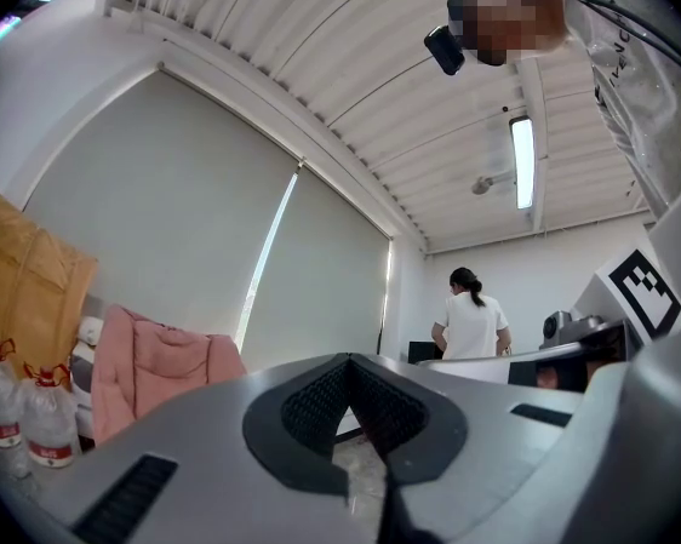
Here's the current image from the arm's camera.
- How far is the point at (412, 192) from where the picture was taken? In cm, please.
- 218.4 cm.
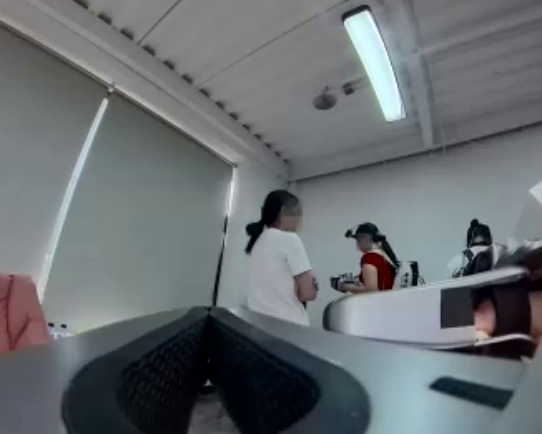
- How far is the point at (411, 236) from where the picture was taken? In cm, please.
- 272.2 cm.
